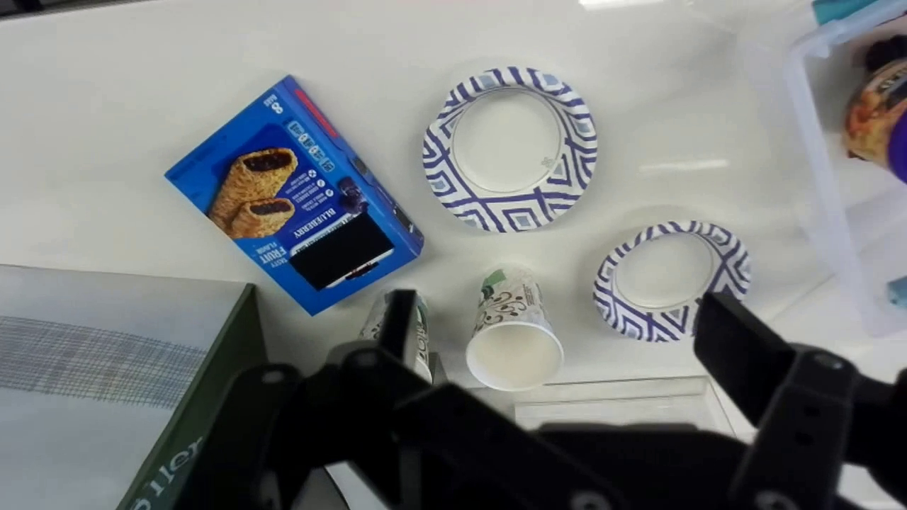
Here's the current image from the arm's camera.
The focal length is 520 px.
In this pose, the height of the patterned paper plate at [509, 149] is 1.9 cm.
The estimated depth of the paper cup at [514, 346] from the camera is 53.4 cm.
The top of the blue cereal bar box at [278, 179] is 4.6 cm above the table.
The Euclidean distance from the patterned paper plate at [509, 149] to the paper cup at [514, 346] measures 19.9 cm.
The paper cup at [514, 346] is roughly 7.9 cm across.
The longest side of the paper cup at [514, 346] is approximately 12.0 cm.
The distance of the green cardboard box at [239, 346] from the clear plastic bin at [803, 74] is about 55.0 cm.
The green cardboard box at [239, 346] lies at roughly 55.7 cm from the camera.
